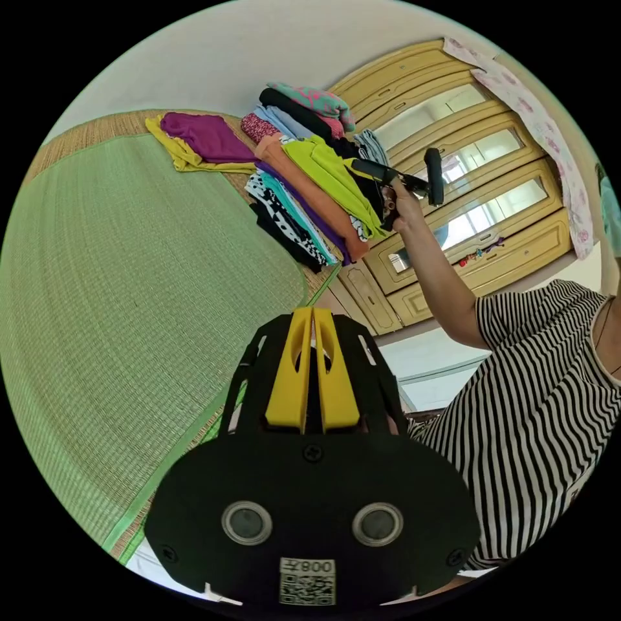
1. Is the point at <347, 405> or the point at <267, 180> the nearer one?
That would be the point at <347, 405>.
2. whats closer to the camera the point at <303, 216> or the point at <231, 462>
The point at <231, 462> is closer.
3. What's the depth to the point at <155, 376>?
I'd say 0.175 m.
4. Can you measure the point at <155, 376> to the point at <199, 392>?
It comes to 0.064 m.
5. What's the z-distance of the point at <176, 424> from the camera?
0.170 m.
